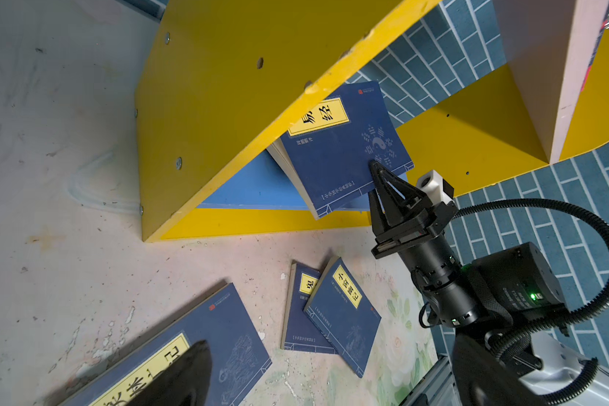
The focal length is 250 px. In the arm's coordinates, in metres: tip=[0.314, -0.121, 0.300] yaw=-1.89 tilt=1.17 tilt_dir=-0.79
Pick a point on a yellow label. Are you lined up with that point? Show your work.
Yellow label: at (136, 380)
Where the gripper would land if it went straight down: (137, 352)
Offset right in the picture ≈ 0.006 m
Offset up in the picture ≈ -0.024 m
Picture right, in the arm's axes = (cos(yaw), sin(yaw)) = (cos(-1.89), sin(-1.89)) = (-0.314, -0.949)
Picture up, in the arm's axes = (-sin(yaw), cos(yaw)) = (0.949, -0.314)
Move = offset right × picture right + offset up × picture up = 0.006 × (-0.314, -0.949) + (-0.024) × (0.949, -0.314) = (-0.025, 0.002) m
New position = tip + move = (0.314, -0.121) + (-0.025, 0.002) = (0.289, -0.119) m
Length of the move = √((-0.025)² + 0.002²) = 0.025 m
Lined up (within 0.02 m)? 0.025 ≥ 0.02, so no
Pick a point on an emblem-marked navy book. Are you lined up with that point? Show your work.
Emblem-marked navy book: at (344, 134)
Where the gripper would land if it went straight down: (137, 352)
Offset right in the picture ≈ 0.095 m
Offset up in the picture ≈ 0.209 m
Picture right, in the arm's axes = (cos(yaw), sin(yaw)) = (cos(-1.89), sin(-1.89)) = (-0.314, -0.949)
Picture up, in the arm's axes = (-sin(yaw), cos(yaw)) = (0.949, -0.314)
Move = offset right × picture right + offset up × picture up = 0.095 × (-0.314, -0.949) + 0.209 × (0.949, -0.314) = (0.169, -0.156) m
New position = tip + move = (0.314, -0.121) + (0.169, -0.156) = (0.483, -0.277) m
Length of the move = √(0.169² + (-0.156)²) = 0.230 m
Lined up (within 0.02 m)? 0.230 ≥ 0.02, so no
